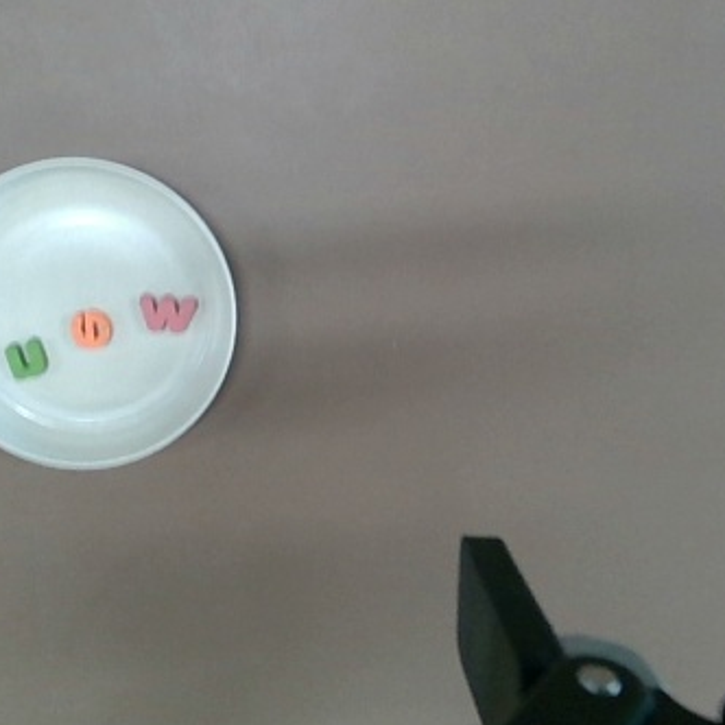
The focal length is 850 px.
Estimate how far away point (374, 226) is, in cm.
54.9
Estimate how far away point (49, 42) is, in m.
0.533
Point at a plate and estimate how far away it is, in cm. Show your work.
Position in the image: (77, 291)
Endpoints: (77, 158), (77, 468)
Apparent span = 468 - 158 = 310 px
Physical span ≈ 20.2 cm
Distance = focal length × physical span / apparent span = 850 × 20.2 / 310 = 55.4 cm
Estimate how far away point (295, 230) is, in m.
0.549
